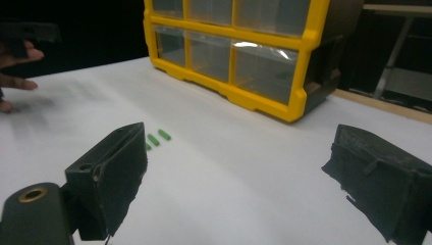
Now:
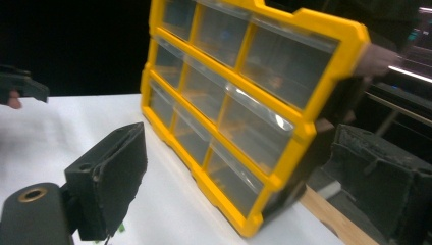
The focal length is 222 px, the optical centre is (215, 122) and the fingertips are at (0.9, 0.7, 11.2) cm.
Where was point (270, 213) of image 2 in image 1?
[312, 91]
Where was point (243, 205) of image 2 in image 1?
[281, 96]
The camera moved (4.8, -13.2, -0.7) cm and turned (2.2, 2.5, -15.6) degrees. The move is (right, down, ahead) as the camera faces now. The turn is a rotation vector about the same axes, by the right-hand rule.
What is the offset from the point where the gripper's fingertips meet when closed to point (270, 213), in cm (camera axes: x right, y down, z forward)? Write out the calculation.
In image 1: (312, 91)
Lens distortion: small
Corrected for the turn = (312, 91) rotated by (-2.2, -2.5, 15.6) degrees = (304, 125)
Disparity in y = 125 - 213 = -88 px
Pixels from centre = 125 - 122 = 3 px
Depth = (focal length * move down - pixels from centre * move ahead) / disparity = (222 * (-13.2) - 3 * (-0.7)) / (-88) = (-2930.4 - (-2.1)) / (-88) = -2928.3 / (-88) = 33.3 cm
Right of the camera ~ 8.3 cm
Down from the camera ~ 13.8 cm
Offset = (right, down, depth) - fingertips = (8.3, 13.8, 33.3) - (0.9, 0.7, 11.2) = (7.4, 13.1, 22.1) cm
If I closed now, would that point be between the fingertips? no
